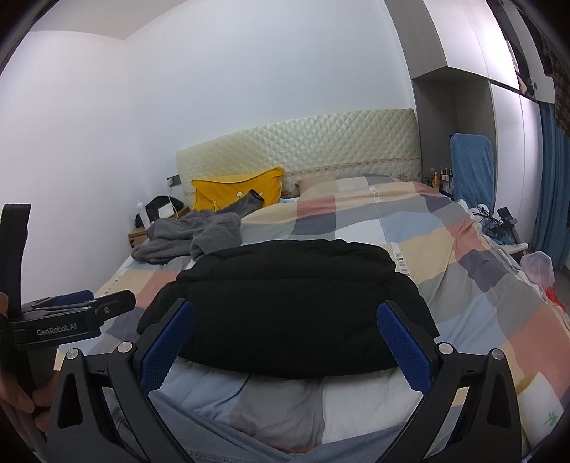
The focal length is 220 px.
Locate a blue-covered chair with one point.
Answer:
(471,167)

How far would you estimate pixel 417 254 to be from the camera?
1.923 ft

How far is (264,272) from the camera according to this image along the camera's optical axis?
41.1cm

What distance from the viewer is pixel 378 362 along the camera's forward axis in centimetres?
27.6

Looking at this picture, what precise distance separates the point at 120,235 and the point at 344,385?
175.4cm

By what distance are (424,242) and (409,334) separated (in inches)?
27.11

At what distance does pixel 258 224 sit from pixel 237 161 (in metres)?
0.63

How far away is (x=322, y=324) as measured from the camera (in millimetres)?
317

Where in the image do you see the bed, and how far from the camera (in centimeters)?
[157, 277], 77.7 centimeters

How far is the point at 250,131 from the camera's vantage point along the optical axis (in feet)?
4.34

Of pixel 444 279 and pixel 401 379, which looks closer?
pixel 401 379

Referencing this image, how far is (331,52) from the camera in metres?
1.06

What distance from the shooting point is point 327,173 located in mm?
1358

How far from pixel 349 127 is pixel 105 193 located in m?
1.80

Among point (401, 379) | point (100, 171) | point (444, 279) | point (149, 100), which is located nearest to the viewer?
point (401, 379)

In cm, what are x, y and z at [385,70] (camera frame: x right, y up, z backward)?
(70.8, 114.7, -105.6)

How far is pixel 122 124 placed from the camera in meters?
1.33

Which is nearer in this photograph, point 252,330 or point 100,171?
point 252,330

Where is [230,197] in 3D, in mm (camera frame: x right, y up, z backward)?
(-331, 253, -1353)
